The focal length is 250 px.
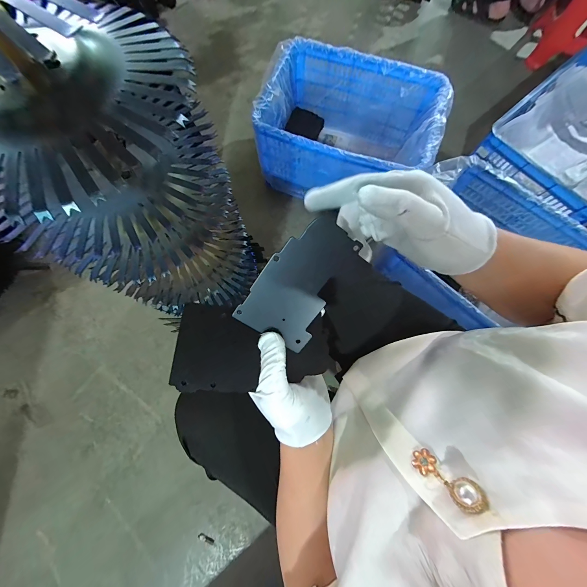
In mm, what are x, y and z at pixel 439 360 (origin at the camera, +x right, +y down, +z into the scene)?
(135, 62, 229)

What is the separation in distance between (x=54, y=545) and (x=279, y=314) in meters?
0.949

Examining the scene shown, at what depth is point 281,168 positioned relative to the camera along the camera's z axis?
2.554 feet

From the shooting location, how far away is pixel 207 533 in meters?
0.642

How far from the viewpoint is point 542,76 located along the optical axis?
2.824 ft

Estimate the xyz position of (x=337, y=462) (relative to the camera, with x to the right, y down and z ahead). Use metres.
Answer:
(0.045, 0.173, 0.252)

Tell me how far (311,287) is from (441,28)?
155.8 centimetres

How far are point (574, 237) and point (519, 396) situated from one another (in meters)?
0.702

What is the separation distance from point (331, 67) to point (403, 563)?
3.507 ft

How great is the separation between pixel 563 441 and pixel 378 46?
159.8 cm

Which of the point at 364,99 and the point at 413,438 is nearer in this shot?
the point at 413,438

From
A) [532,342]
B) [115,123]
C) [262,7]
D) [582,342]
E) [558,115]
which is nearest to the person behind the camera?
[582,342]

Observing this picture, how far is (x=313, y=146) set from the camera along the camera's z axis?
64.1cm

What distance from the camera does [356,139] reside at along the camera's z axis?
957mm

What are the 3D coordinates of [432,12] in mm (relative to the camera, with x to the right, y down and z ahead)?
(663, -1340, 1177)

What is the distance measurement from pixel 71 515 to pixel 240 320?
0.901 m

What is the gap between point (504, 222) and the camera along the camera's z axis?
69.3 centimetres

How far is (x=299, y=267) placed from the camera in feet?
0.644

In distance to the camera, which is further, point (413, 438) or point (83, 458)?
point (83, 458)

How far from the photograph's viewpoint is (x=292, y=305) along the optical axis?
20.9 cm

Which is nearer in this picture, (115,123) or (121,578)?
(115,123)

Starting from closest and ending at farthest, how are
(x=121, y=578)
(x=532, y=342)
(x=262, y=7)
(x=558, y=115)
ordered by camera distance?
(x=532, y=342), (x=121, y=578), (x=558, y=115), (x=262, y=7)

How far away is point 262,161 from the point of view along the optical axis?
2.571 feet
